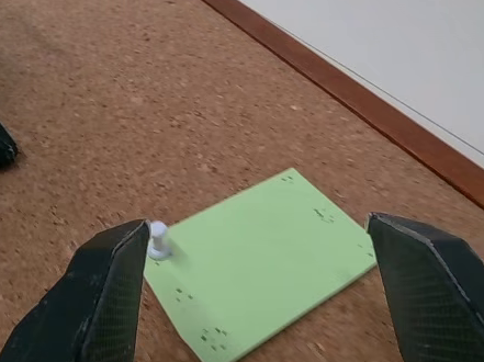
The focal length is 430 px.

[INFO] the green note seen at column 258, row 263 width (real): 2 inches
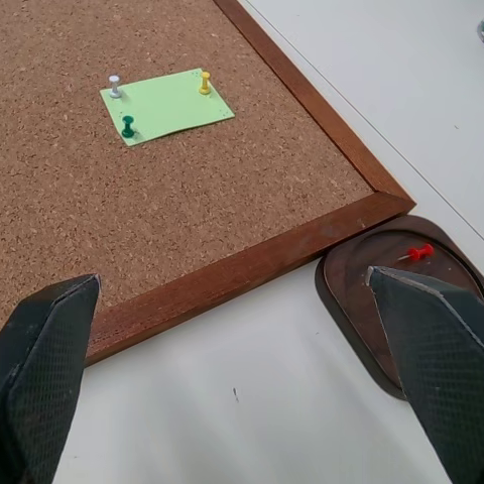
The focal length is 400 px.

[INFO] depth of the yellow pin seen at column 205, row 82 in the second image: 10 inches
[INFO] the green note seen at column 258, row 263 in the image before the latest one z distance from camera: 6 inches
